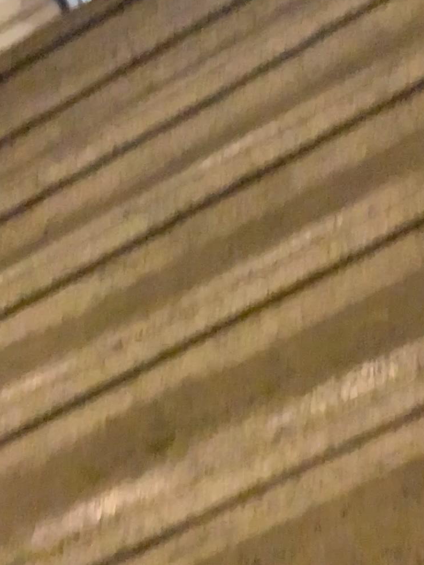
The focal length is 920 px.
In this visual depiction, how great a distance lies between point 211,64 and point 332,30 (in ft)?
1.04

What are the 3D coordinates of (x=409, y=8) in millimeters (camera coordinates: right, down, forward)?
(441, -610, 2065)

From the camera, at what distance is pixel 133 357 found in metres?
1.74

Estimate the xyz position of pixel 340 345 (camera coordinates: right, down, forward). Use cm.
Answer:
(21, 10, 153)

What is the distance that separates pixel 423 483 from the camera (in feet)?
4.32

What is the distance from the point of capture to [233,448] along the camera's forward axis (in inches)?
56.2

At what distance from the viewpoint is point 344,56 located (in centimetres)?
200

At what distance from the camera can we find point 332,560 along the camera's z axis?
1.25 m

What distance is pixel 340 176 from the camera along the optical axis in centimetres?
178

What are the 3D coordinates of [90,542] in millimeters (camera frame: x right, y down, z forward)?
(-199, 428, 1501)

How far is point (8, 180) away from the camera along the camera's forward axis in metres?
2.40

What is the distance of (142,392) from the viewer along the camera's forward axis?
1733mm

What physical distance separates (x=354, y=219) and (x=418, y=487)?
57 centimetres

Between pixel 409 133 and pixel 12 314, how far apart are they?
3.09 ft

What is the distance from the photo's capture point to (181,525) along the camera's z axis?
59.7 inches
